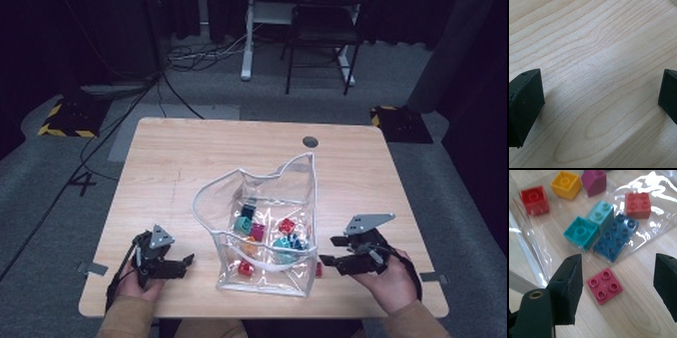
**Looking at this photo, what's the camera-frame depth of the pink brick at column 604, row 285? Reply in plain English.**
It's about 171 mm away.

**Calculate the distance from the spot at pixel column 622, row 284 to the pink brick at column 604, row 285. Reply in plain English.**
Around 23 mm.

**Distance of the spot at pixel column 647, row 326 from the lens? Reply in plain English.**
The camera is 158 mm from the spot at pixel column 647, row 326.

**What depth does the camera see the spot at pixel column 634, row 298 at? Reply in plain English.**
It's roughly 170 mm from the lens.

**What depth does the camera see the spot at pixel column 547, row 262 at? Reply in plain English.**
Somewhere near 203 mm.

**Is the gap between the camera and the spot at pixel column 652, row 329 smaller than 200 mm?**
Yes.

